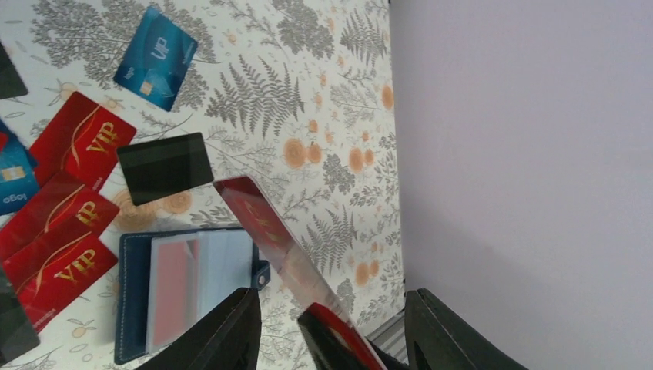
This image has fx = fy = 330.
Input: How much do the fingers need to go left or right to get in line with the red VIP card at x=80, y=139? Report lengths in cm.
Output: Left by 20cm.
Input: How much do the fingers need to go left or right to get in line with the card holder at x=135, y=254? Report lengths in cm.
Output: Left by 16cm.
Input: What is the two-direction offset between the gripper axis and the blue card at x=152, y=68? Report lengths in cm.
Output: Left by 17cm; up by 4cm.
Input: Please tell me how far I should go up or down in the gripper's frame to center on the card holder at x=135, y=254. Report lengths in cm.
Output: Down by 10cm.
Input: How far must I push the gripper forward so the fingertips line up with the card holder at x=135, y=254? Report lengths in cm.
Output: 15cm.
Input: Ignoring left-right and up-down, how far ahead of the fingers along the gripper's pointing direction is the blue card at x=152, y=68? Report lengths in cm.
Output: 25cm.
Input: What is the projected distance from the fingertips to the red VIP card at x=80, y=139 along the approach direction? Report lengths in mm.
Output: 181mm.
